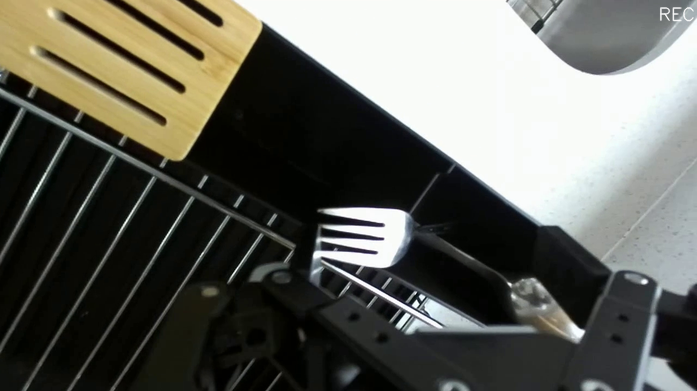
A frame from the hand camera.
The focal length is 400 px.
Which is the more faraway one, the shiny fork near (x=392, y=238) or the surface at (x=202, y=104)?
The shiny fork near (x=392, y=238)
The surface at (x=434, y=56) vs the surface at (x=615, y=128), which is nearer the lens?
The surface at (x=434, y=56)
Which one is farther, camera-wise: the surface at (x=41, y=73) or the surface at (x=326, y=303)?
The surface at (x=41, y=73)
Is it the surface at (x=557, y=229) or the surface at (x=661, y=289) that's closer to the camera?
The surface at (x=661, y=289)
